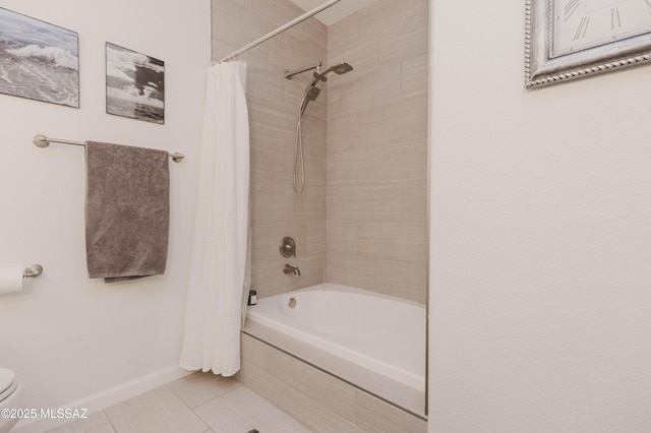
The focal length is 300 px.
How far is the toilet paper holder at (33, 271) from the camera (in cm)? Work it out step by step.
Endpoints: (23, 271), (43, 271)
Actual size ~ 8.3 cm
Size in the image = 43 - 23 = 20 px
Depth = focal length * actual size / size in the image = 300 * 8.3 / 20 = 124.5 cm
